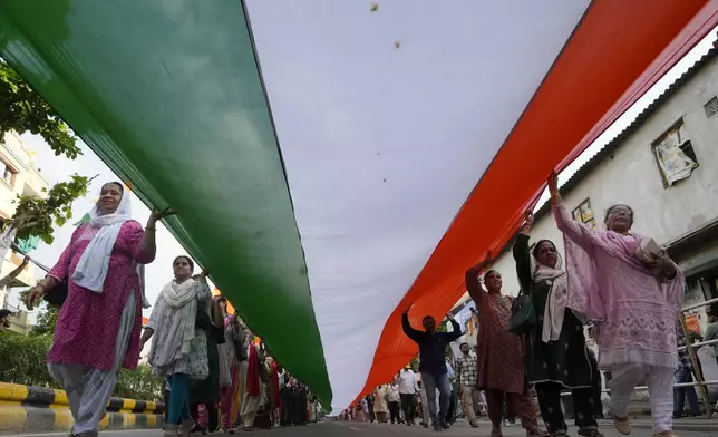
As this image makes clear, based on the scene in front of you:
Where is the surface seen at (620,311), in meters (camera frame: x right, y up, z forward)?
(1.51, -0.54, 3.15)

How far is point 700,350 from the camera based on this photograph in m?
6.83

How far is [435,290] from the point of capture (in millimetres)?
5230

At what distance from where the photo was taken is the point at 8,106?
223 inches

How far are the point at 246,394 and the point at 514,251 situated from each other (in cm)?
537

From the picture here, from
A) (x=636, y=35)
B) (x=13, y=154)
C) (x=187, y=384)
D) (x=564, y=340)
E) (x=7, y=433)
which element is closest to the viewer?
(x=636, y=35)

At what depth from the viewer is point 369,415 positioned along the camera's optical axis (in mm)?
21734

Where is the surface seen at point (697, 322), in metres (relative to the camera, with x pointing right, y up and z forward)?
(6.52, -2.01, 10.50)

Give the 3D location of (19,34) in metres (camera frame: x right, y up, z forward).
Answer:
(-1.29, 0.70, 2.07)

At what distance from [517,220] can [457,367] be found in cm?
652

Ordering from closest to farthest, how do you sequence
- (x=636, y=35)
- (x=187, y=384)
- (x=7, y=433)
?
(x=636, y=35) < (x=187, y=384) < (x=7, y=433)

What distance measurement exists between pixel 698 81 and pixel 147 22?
11876mm

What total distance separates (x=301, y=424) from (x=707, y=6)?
1361 centimetres

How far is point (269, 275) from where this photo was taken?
4.16 metres

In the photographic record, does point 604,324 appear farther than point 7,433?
No

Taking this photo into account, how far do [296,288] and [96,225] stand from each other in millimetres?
1621

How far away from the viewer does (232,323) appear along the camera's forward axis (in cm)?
693

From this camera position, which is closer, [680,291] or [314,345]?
[680,291]

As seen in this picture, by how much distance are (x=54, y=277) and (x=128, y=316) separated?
471 millimetres

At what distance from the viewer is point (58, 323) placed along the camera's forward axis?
2.90 m

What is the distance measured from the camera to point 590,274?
3354 mm

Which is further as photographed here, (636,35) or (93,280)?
(93,280)

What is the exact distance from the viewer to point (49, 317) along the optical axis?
71.9 feet
